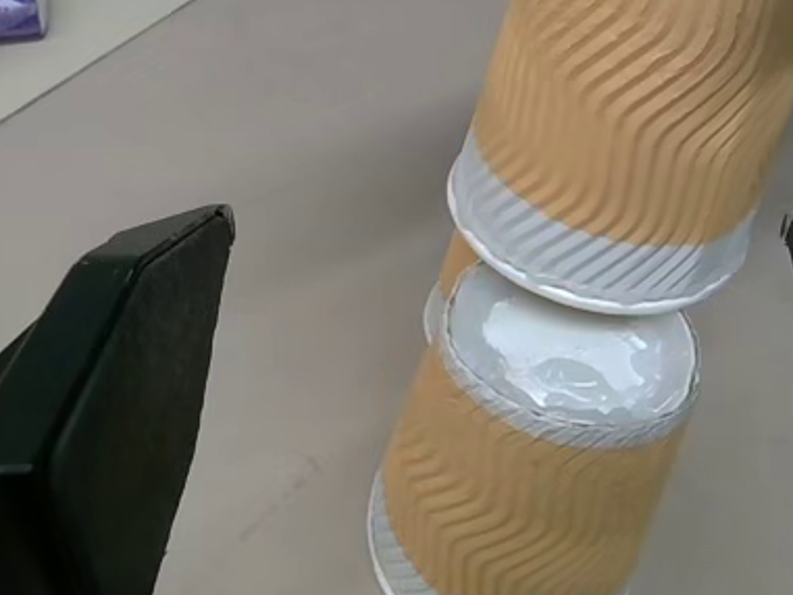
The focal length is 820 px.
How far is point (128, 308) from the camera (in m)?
0.072
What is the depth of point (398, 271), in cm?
28.7
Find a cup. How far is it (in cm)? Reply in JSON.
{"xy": [656, 36], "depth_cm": 13.3}
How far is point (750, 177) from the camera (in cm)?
15.3
